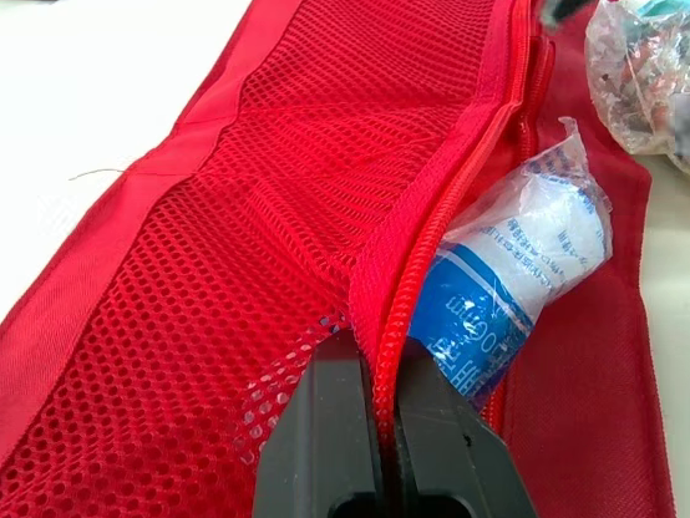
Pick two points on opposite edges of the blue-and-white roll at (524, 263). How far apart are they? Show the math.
Real span ≈ 3.2 cm
Edge pixels: (465, 211), (560, 295)
Apparent span = √((560 − 465)² + (295 − 211)²) = 127 px
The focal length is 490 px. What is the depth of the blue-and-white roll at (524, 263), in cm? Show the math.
Depth = focal length × real span ÷ apparent span = 490 × 3.2 ÷ 127 = 12.3 cm
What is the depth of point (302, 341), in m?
0.112
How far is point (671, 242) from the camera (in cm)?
14.7
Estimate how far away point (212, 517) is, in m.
0.091
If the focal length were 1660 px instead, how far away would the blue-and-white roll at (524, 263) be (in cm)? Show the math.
Depth = focal length × real span ÷ apparent span = 1660 × 3.2 ÷ 127 = 41.8 cm
